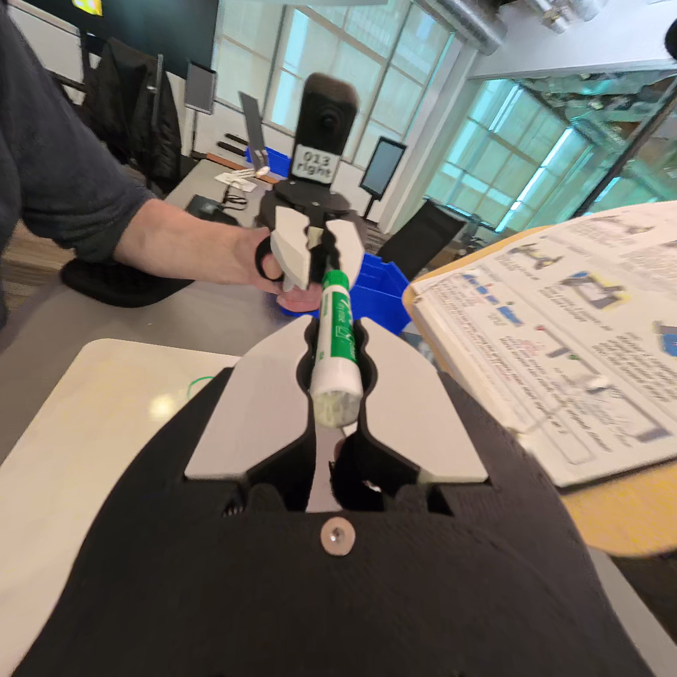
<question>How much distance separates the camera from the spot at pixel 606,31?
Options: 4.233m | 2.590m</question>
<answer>2.590m</answer>
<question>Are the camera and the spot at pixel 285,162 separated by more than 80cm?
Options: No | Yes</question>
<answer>Yes</answer>
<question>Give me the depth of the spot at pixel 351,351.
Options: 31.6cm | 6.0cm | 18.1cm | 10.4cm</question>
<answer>10.4cm</answer>
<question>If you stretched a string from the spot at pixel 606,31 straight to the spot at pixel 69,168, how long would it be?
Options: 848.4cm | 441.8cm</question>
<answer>441.8cm</answer>
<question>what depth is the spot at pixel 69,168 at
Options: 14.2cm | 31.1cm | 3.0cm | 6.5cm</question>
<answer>31.1cm</answer>
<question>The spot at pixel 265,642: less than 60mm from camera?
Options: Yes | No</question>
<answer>Yes</answer>
